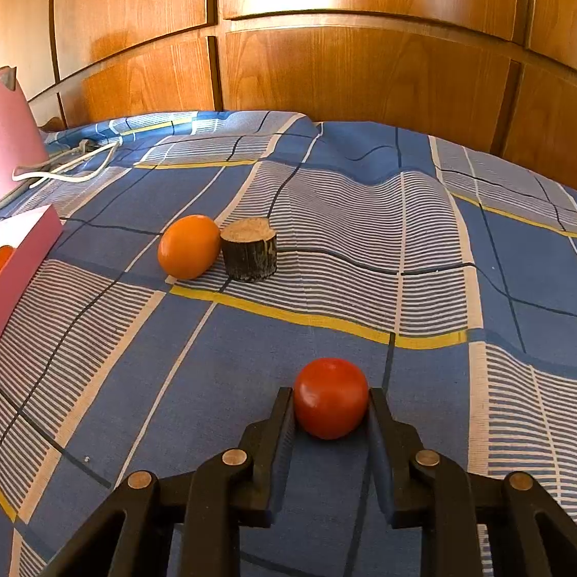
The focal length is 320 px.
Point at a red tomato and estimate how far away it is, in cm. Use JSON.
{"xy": [329, 389], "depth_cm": 10.7}
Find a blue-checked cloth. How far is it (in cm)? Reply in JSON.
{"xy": [523, 324], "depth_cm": 15.7}
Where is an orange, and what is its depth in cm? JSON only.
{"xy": [189, 243], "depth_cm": 15.9}
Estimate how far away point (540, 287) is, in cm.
17.8
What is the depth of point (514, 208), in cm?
24.0
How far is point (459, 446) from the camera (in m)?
0.109
